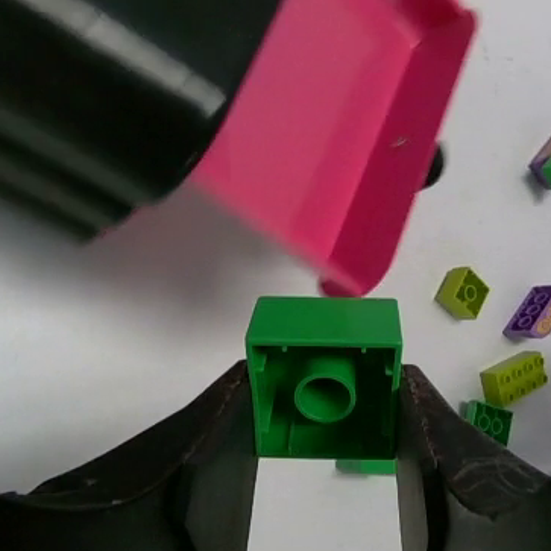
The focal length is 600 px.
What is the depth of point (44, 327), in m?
0.33
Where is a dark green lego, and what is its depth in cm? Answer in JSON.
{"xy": [480, 410], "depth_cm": 49.5}
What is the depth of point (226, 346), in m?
0.39
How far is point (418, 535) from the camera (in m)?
0.09
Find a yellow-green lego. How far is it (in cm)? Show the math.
Pixel: (518, 375)
Opposite edges: (505, 360), (523, 397)
Span in pixels = sqrt((523 - 505)**2 + (397 - 360)**2) = 41 px
Real span ~ 3.6 cm
Distance = focal length * real span / span in pixels = 600 * 3.6 / 41 = 52.7 cm
